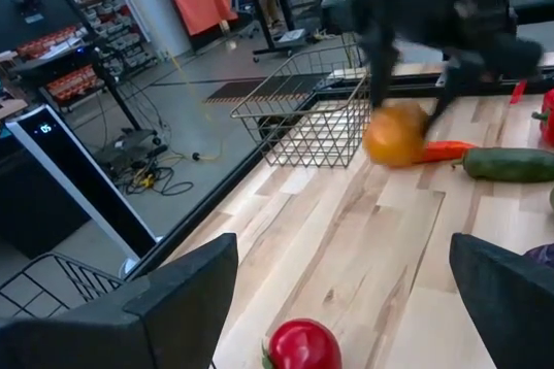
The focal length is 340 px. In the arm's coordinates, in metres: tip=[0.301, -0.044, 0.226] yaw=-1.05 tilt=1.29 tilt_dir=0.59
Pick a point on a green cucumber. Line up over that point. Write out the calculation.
Green cucumber: at (517, 165)
Where the gripper would land: below the image
Offset right in the image ≈ 0.208 m
Offset up in the image ≈ 0.282 m
Image right, in the arm's axes = (cos(yaw), sin(yaw)) = (cos(-1.05), sin(-1.05)) = (0.498, -0.867)
Image up, in the arm's axes = (-sin(yaw), cos(yaw)) = (0.867, 0.498)
Move = offset right × image right + offset up × image up = 0.208 × (0.498, -0.867) + 0.282 × (0.867, 0.498) = (0.348, -0.040) m
Target = tip + move = (0.301, -0.044) + (0.348, -0.040) = (0.649, -0.084) m
Length of the move = √(0.348² + (-0.040)²) = 0.350 m
Lined up already (within 0.02 m)? 0.350 ≥ 0.02, so no
